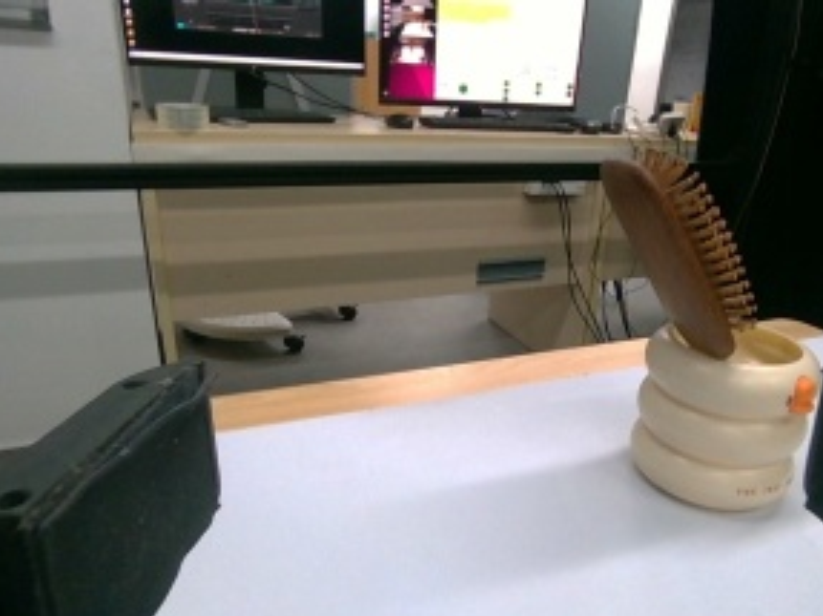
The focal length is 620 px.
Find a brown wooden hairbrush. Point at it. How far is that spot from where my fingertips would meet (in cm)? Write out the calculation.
Where the fingertips would meet: at (500, 379), depth ≈ 11.2 cm
Brown wooden hairbrush: at (666, 213), depth ≈ 31.0 cm
Ahead = object depth - fingertip depth = 31.0 - 11.2 = 19.8 cm
Right of the fingertips ≈ 10.2 cm
Down from the fingertips ≈ -7.1 cm
Straight-line distance = sqrt(ahead^2 + right^2 + down^2) = sqrt(19.8^2 + 10.2^2 + (-7.1)^2) = 23.4 cm
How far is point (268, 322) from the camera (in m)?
2.010
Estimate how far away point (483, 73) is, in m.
1.787
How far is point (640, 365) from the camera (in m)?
0.620
